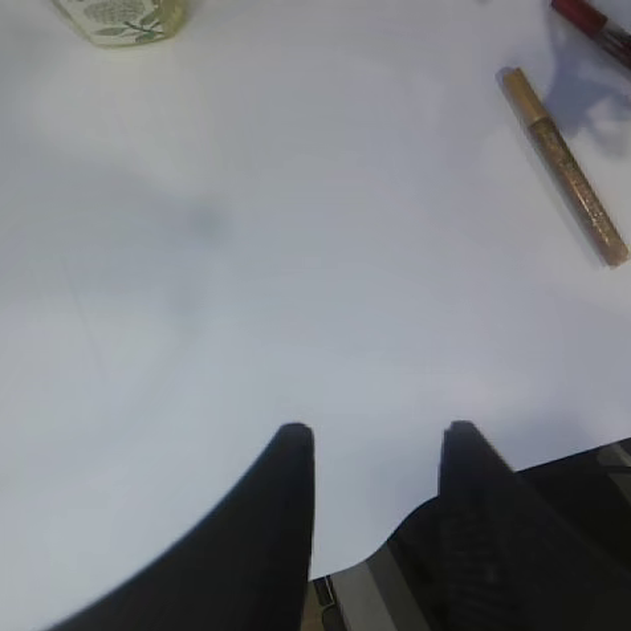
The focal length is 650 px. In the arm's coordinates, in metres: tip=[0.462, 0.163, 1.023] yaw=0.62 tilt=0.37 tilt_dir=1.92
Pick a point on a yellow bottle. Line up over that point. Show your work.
Yellow bottle: at (110, 23)
Spot straight below the gripper: (325, 346)
Error right in the image ≈ -0.110 m
Error up in the image ≈ 0.164 m
Image right, in the arm's axes = (cos(yaw), sin(yaw)) = (cos(0.62), sin(0.62)) = (0.814, 0.581)
Image up, in the arm's axes = (-sin(yaw), cos(yaw)) = (-0.581, 0.814)
Move = error right × image right + error up × image up = -0.110 × (0.814, 0.581) + 0.164 × (-0.581, 0.814) = (-0.185, 0.070) m
Target = tip + move = (0.462, 0.163) + (-0.185, 0.070) = (0.277, 0.233) m
Length of the move = √((-0.185)² + 0.070²) = 0.198 m
Already lined up (within 0.02 m)? 0.198 ≥ 0.02, so no
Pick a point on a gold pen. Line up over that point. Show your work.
Gold pen: at (544, 131)
Spot straight below the gripper: (325, 346)
Error right in the image ≈ 0.124 m
Error up in the image ≈ 0.125 m
Image right, in the arm's axes = (cos(yaw), sin(yaw)) = (cos(0.62), sin(0.62)) = (0.814, 0.581)
Image up, in the arm's axes = (-sin(yaw), cos(yaw)) = (-0.581, 0.814)
Move = error right × image right + error up × image up = 0.124 × (0.814, 0.581) + 0.125 × (-0.581, 0.814) = (0.028, 0.174) m
Target = tip + move = (0.462, 0.163) + (0.028, 0.174) = (0.490, 0.337) m
Length of the move = √(0.028² + 0.174²) = 0.176 m
Already lined up (within 0.02 m)? 0.176 ≥ 0.02, so no
